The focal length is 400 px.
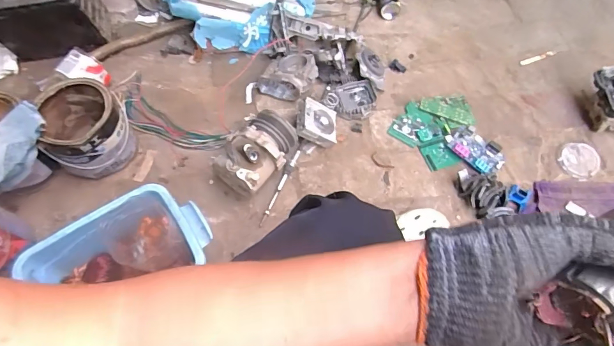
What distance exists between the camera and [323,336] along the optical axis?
0.762 ft

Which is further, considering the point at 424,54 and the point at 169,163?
the point at 424,54

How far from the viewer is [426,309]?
21.7cm

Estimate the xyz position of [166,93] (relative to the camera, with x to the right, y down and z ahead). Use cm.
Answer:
(-35.4, -20.1, 100.3)

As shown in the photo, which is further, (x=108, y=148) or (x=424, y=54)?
(x=424, y=54)

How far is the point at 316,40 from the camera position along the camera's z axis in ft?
3.163

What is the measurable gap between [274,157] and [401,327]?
0.594 meters

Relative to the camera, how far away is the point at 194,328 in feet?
0.803

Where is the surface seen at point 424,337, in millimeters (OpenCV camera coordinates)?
(65, 92, 221)

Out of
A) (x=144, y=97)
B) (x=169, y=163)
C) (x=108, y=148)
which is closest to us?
(x=108, y=148)

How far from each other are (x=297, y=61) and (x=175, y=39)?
0.338 m

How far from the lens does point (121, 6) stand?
1142 millimetres

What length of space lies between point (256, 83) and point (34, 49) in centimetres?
60.0

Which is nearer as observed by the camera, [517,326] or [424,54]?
[517,326]

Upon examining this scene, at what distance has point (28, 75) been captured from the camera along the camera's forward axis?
1.034 m

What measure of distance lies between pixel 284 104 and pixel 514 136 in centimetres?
52.7

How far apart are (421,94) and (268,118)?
0.387 meters

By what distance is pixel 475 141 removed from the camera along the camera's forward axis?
2.842 ft

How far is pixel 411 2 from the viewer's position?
3.517ft

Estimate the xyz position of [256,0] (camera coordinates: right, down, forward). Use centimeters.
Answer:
(-12.5, -42.3, 97.6)

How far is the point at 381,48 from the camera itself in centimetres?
102.9

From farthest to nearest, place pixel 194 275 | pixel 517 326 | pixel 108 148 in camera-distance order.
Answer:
pixel 108 148 → pixel 194 275 → pixel 517 326
